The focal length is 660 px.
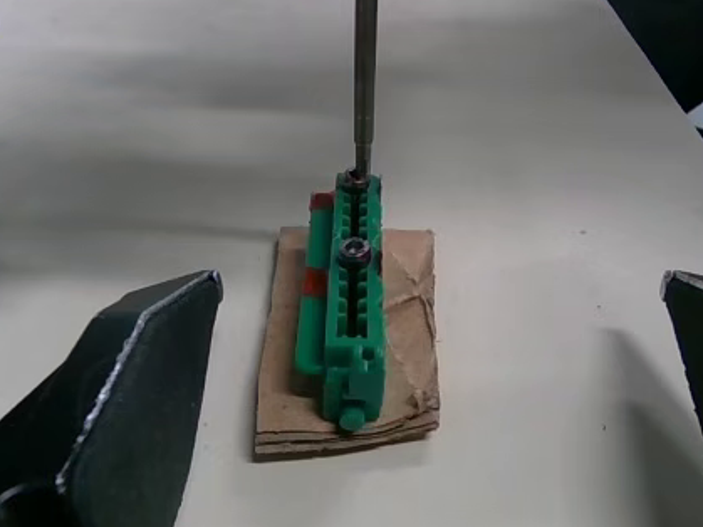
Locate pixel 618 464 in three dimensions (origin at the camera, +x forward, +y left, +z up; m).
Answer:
(0.098, -0.040, -0.030)

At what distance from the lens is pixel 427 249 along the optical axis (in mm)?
123

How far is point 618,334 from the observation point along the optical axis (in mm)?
115

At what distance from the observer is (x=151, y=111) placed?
0.576ft

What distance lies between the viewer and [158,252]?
13.4 centimetres

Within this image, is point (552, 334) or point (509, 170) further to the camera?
point (509, 170)

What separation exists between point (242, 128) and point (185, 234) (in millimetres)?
42

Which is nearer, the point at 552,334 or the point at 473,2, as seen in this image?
the point at 552,334

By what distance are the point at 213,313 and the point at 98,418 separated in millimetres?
37

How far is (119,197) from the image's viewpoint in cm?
14.7

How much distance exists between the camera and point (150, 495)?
0.074 meters

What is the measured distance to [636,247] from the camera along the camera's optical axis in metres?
0.132

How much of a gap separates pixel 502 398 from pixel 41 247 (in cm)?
9.5

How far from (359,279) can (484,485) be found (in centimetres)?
3.6

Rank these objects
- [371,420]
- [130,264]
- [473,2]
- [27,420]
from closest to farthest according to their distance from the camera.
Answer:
1. [27,420]
2. [371,420]
3. [130,264]
4. [473,2]

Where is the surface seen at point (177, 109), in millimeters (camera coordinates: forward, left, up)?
(176, 46, 41)

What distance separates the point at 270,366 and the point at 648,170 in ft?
0.336

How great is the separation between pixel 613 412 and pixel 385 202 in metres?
0.065

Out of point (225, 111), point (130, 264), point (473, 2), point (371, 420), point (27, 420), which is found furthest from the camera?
point (473, 2)

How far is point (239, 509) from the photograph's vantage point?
9.6 cm

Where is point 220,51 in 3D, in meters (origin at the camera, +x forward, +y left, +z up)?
(0.202, 0.040, 0.065)

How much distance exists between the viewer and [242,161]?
15.7cm
